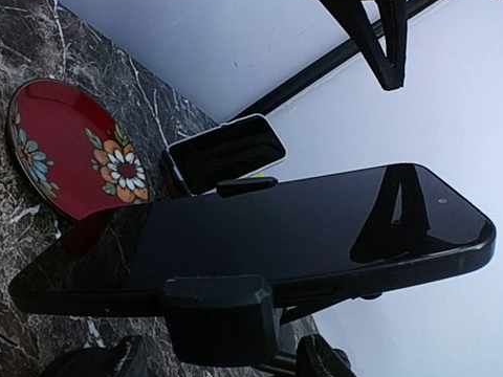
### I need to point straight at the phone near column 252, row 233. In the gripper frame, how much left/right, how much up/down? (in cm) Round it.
1 cm to the right and 2 cm up.

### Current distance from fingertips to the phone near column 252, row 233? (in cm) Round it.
About 4 cm.

